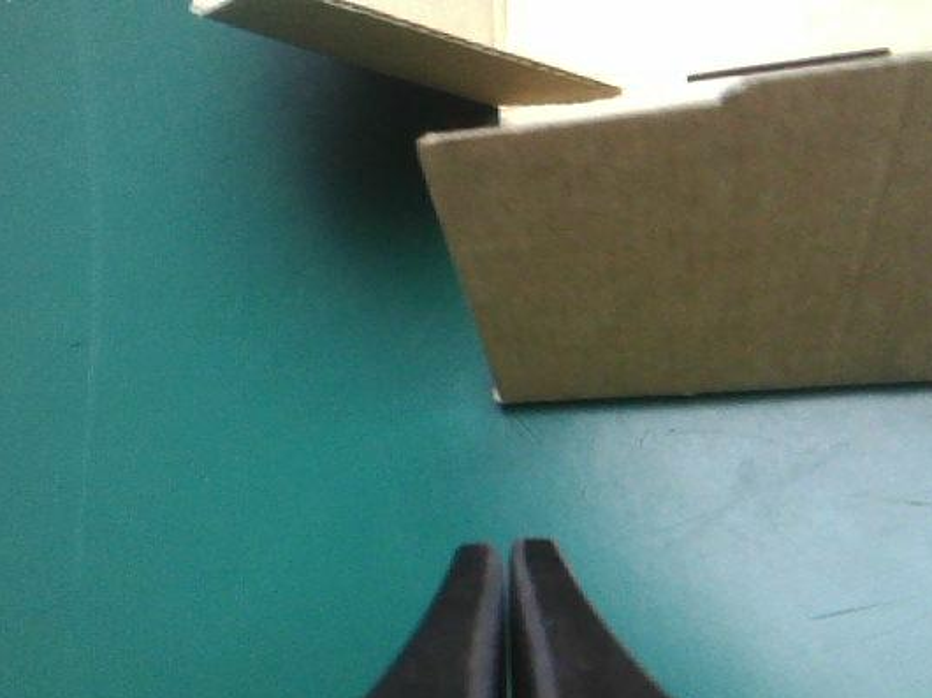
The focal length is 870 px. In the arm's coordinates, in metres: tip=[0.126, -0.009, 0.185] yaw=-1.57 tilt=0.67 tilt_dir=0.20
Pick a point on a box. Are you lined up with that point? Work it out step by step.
Box: at (762, 194)
Where the gripper would land if it went straight down: (574, 622)
Gap right in the picture ≈ 0.047 m
Gap up in the picture ≈ 0.076 m
Picture right, in the arm's axes = (cos(yaw), sin(yaw)) = (cos(-1.57), sin(-1.57)) = (0.001, -1.000)
Picture up, in the arm's axes = (-sin(yaw), cos(yaw)) = (1.000, 0.001)
Move = gap right * picture right + gap up * picture up = 0.047 * (0.001, -1.000) + 0.076 * (1.000, 0.001) = (0.076, -0.047) m
New position = tip + move = (0.126, -0.009) + (0.076, -0.047) = (0.202, -0.056) m
Distance to move = sqrt(0.076^2 + (-0.047)^2) = 0.089 m
Lined up (within 0.02 m)? 0.089 >= 0.02, so no
